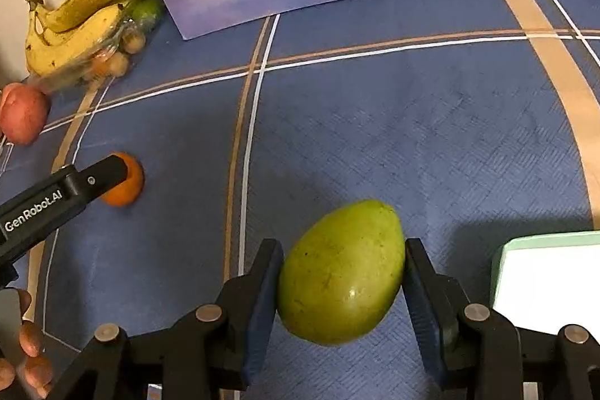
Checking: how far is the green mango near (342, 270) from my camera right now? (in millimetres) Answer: Approximately 95 millimetres
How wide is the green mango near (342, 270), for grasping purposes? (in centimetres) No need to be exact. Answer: Approximately 4 centimetres
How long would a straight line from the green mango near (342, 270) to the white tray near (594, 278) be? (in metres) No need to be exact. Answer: Approximately 0.13 metres
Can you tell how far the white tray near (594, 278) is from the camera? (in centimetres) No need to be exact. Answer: Approximately 13 centimetres
